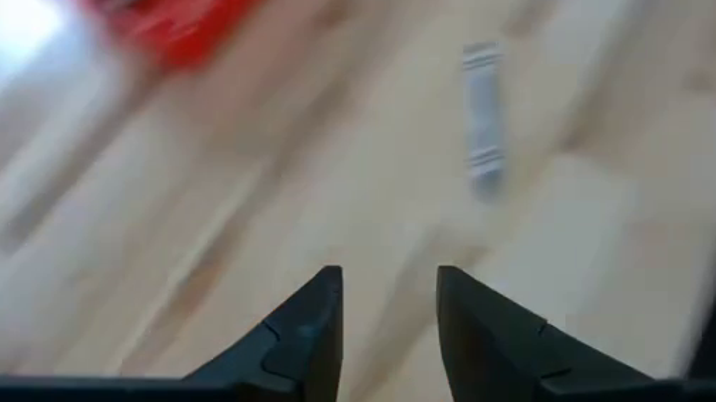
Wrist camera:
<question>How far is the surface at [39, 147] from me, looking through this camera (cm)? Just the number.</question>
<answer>26.9</answer>
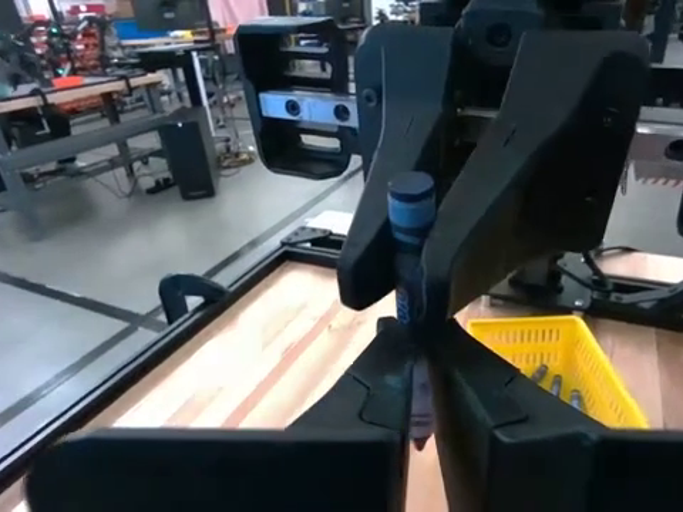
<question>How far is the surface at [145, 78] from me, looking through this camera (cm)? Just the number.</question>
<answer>359.6</answer>
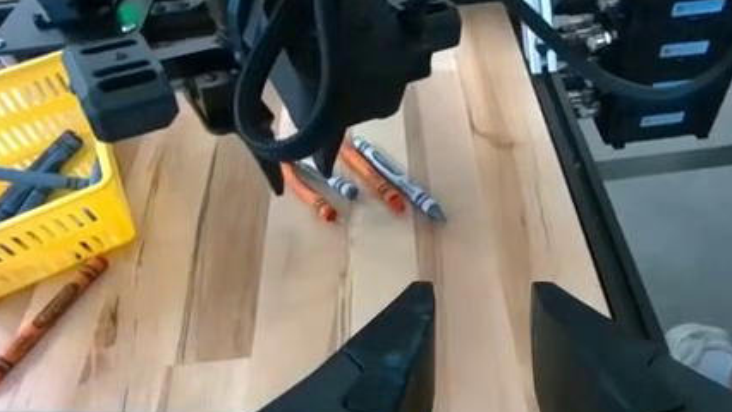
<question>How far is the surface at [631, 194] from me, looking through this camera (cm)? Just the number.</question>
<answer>135.1</answer>
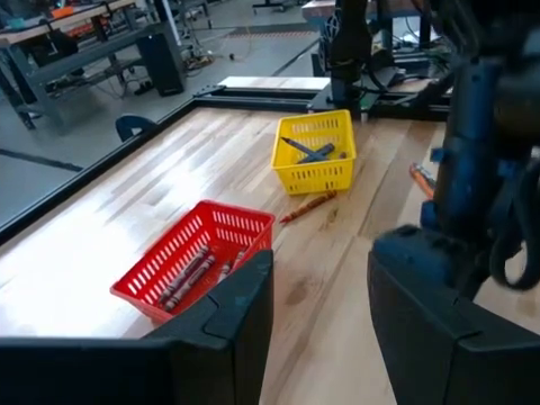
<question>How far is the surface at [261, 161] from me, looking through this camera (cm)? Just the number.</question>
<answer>62.0</answer>
